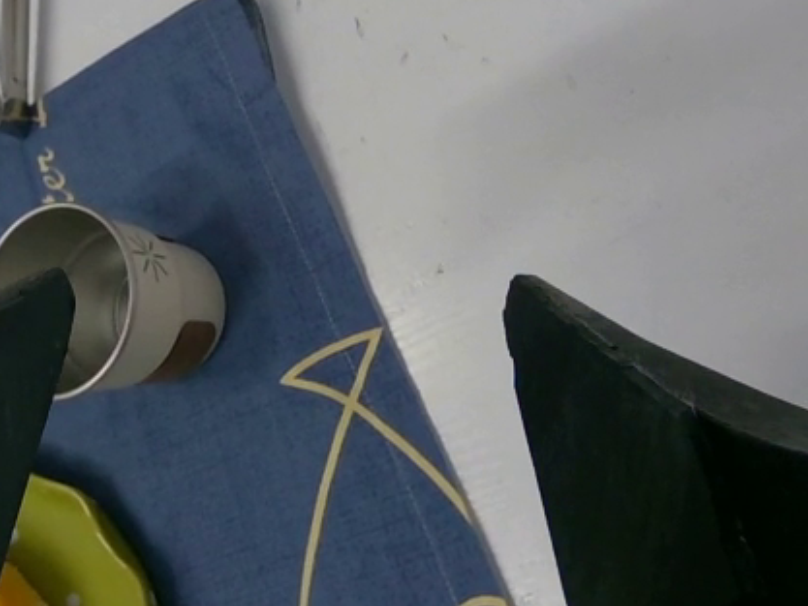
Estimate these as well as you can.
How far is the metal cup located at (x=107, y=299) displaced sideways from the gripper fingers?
left 9.0 centimeters
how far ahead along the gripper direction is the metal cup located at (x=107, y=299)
10.6 centimeters
